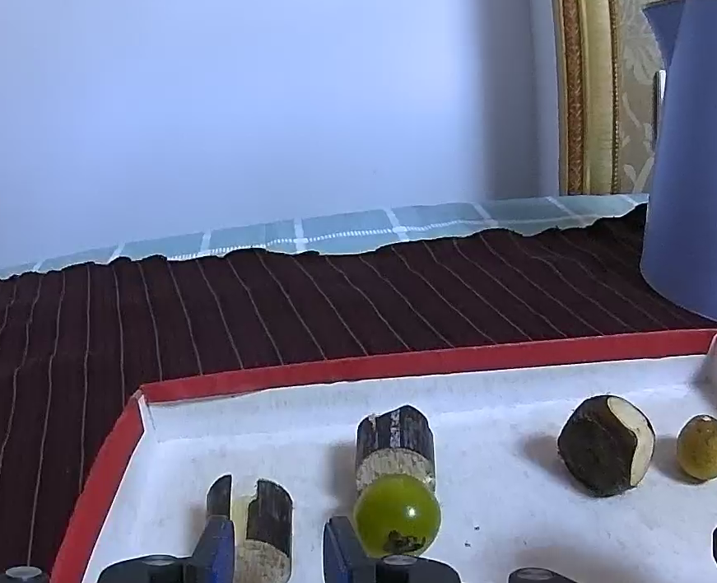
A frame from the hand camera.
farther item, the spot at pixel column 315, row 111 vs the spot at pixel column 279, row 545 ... spot at pixel column 315, row 111
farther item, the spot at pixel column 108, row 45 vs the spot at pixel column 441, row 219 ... spot at pixel column 108, row 45
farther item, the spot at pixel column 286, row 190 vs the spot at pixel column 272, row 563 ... spot at pixel column 286, row 190
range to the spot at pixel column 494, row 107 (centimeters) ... 79
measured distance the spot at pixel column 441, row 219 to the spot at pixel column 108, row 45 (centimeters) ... 51
